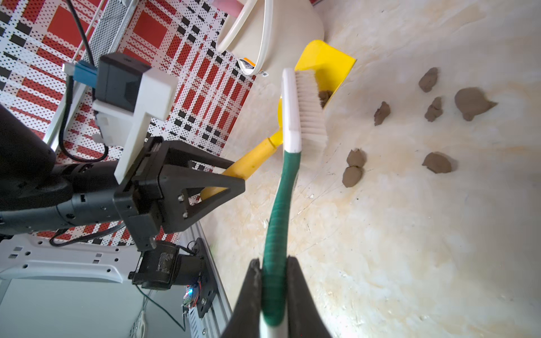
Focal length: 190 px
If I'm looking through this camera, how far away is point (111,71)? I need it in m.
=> 0.133 m
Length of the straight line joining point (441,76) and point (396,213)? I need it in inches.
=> 6.3 in
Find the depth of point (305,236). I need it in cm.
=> 28.8 cm
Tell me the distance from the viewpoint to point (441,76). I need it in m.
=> 0.220 m
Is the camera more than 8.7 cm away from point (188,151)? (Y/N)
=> Y
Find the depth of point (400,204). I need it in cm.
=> 20.6 cm
